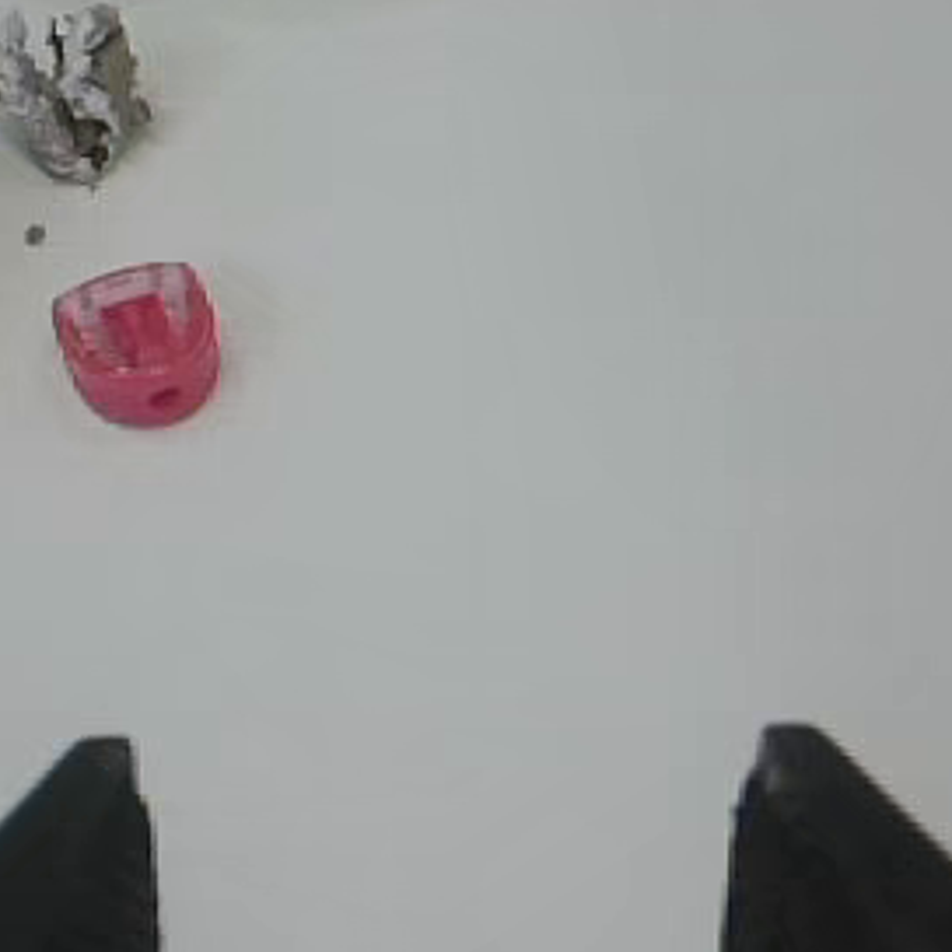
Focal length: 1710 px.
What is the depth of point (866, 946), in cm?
8.9
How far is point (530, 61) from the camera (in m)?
0.494
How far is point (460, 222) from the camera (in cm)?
45.5
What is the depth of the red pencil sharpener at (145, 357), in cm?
43.6
